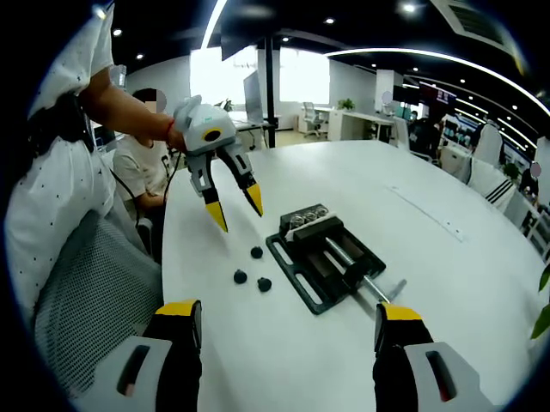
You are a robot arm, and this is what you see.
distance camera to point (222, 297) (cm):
21.9
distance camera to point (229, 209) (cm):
38.6
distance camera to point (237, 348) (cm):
16.3
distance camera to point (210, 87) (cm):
316.8
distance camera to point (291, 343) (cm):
17.0
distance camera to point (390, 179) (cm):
51.4
